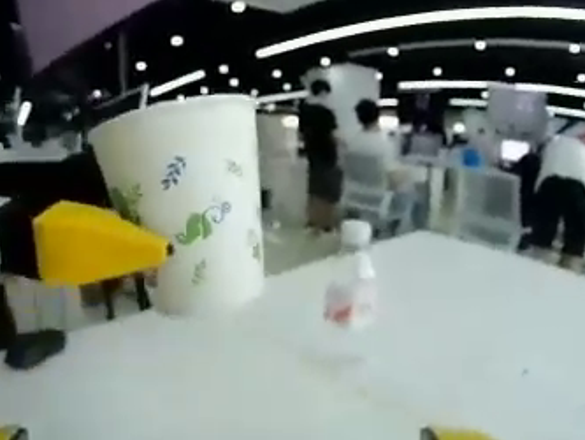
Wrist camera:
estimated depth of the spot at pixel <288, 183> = 514 cm
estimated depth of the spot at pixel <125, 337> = 49 cm
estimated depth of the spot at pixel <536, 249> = 193 cm
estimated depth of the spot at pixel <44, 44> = 69 cm
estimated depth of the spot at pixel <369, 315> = 42 cm
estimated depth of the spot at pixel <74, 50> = 64 cm
